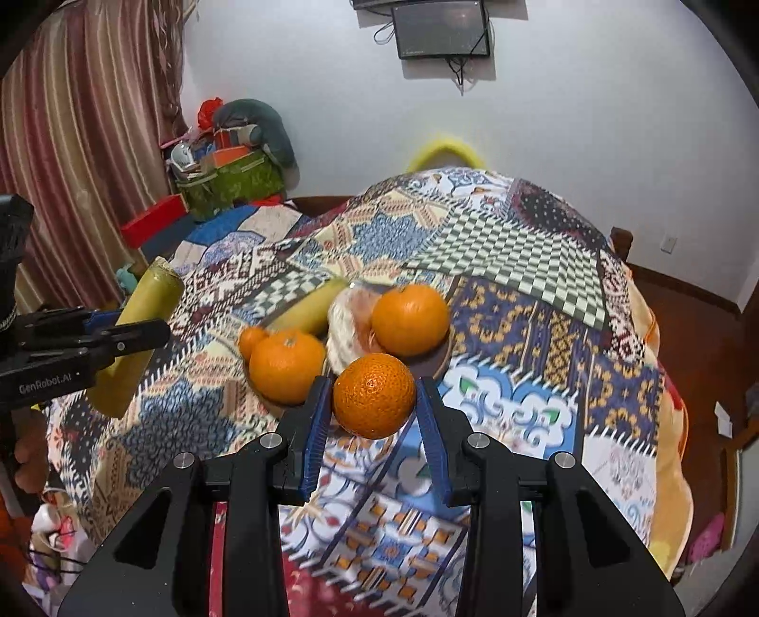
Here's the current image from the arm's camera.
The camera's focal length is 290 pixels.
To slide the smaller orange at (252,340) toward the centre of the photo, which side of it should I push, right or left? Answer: left
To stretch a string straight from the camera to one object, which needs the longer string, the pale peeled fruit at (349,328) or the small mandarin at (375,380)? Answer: the pale peeled fruit
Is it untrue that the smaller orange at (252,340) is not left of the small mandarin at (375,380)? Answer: yes
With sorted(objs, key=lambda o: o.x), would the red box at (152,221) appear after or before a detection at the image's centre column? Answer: before
